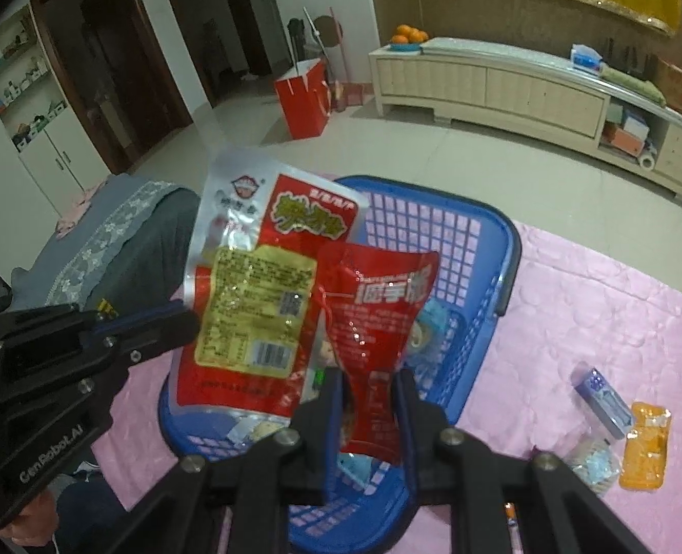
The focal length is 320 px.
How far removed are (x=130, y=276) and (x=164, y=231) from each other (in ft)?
0.396

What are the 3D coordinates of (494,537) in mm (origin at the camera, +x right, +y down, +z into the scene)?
(27, 48, 38)

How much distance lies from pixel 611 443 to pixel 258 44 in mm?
3621

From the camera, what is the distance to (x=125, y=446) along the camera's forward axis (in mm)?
275

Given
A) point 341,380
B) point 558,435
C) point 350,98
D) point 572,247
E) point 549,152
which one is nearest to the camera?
point 341,380

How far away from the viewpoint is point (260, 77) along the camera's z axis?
8.947ft

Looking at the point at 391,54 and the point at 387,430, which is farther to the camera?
the point at 391,54

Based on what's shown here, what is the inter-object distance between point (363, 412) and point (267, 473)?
5.9cm

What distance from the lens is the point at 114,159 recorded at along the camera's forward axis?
7.721 ft

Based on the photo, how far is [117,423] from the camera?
0.296 m

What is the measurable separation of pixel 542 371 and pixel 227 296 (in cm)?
27.3

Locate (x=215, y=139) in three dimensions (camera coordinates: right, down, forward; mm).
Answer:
(-864, -936, 1863)

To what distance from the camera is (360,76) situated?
166.8cm

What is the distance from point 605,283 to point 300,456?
1.252ft

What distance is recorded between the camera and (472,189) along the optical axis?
1.027 meters

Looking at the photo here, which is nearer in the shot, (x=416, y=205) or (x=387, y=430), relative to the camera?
(x=387, y=430)

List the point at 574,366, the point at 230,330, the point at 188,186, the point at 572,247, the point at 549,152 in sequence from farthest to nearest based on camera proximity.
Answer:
the point at 188,186 > the point at 549,152 > the point at 572,247 > the point at 574,366 > the point at 230,330

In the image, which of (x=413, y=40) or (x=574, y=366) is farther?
(x=413, y=40)

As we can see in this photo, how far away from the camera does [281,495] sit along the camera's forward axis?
5.7 centimetres

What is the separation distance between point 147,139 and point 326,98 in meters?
2.125

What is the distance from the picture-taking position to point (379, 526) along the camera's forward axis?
11.1 centimetres

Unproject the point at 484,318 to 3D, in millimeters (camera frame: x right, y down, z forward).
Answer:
(81, 23, 164)

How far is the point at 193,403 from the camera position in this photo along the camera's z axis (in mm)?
148
